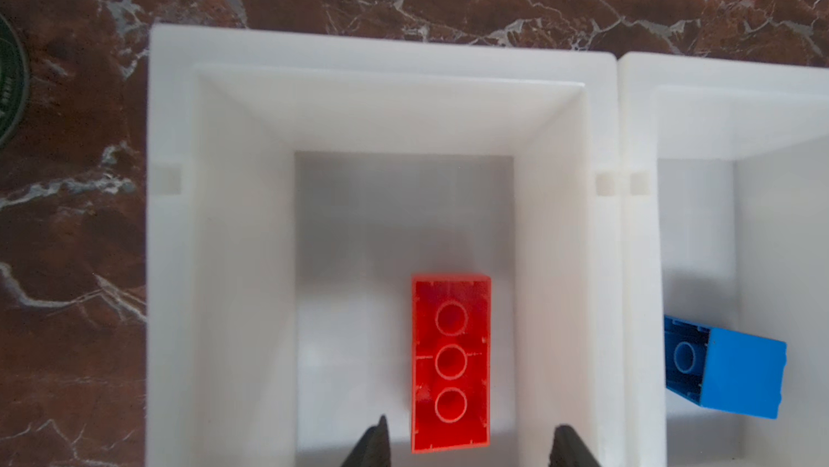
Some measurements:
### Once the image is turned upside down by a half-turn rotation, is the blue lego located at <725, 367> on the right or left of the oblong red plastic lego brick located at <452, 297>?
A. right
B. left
B

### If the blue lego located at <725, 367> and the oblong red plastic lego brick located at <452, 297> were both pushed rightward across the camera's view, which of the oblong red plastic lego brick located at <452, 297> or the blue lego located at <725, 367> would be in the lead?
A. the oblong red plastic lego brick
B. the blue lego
B

